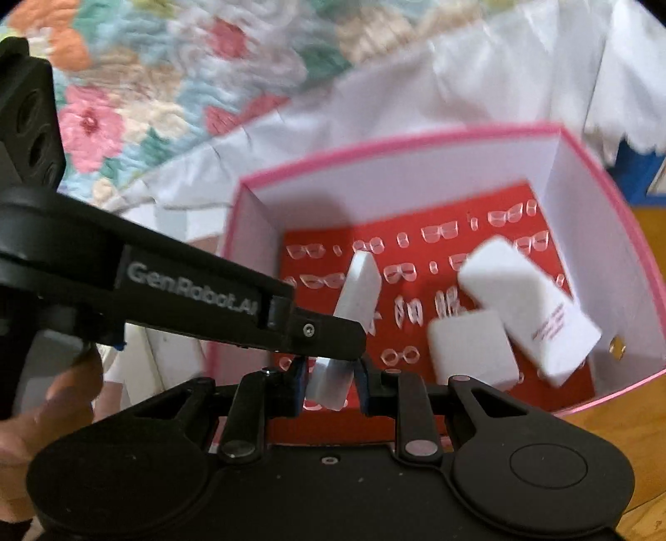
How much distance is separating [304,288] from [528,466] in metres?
0.23

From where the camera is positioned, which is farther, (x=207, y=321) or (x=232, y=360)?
(x=232, y=360)

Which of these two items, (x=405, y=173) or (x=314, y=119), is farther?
(x=314, y=119)

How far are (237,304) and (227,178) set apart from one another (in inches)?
12.45

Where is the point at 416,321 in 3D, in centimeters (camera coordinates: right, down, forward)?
(6.4, 2.5, 22.1)

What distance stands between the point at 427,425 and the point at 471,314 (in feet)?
0.48

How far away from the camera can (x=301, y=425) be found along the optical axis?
0.672ft

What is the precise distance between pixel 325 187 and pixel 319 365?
0.559 feet

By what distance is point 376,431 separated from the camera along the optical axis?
0.19 m

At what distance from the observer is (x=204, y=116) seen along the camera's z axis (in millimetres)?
279

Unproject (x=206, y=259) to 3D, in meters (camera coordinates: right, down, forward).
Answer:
(-0.028, -0.007, 0.067)

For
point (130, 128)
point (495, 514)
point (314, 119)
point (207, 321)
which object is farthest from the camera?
point (130, 128)

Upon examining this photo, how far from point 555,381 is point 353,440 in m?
0.14

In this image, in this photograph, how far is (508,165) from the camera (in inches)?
8.72

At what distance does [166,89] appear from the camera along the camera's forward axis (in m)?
0.25

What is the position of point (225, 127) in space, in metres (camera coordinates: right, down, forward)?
(-0.111, -0.173, 0.288)

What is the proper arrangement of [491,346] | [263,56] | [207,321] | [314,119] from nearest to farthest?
[207,321], [491,346], [263,56], [314,119]

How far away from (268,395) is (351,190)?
20.6 cm

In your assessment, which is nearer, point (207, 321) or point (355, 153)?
point (207, 321)

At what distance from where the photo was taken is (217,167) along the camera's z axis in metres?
0.33

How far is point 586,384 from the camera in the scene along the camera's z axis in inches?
6.09

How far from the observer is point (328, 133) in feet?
0.94

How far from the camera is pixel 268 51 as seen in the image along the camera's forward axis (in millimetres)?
197
